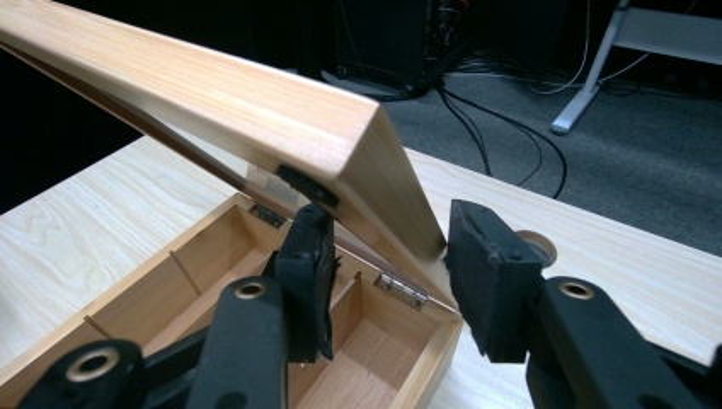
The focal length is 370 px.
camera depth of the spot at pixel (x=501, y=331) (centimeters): 8
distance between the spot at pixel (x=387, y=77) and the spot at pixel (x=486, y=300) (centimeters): 183
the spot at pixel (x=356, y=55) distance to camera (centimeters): 175
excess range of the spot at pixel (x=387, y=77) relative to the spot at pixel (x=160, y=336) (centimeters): 147
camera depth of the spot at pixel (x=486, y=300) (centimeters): 8
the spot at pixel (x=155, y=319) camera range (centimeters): 31
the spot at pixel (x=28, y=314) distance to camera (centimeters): 35
